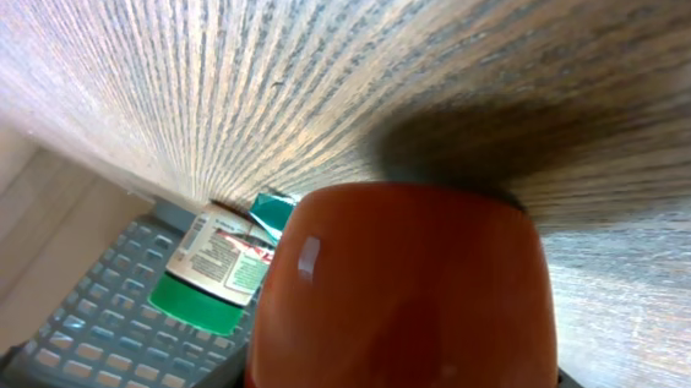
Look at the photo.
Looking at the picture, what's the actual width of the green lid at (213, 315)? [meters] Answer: 0.023 m wide.
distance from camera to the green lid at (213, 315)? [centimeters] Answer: Looks like 28.1 cm.
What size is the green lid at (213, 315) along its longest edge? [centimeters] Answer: Around 6.2 cm long.
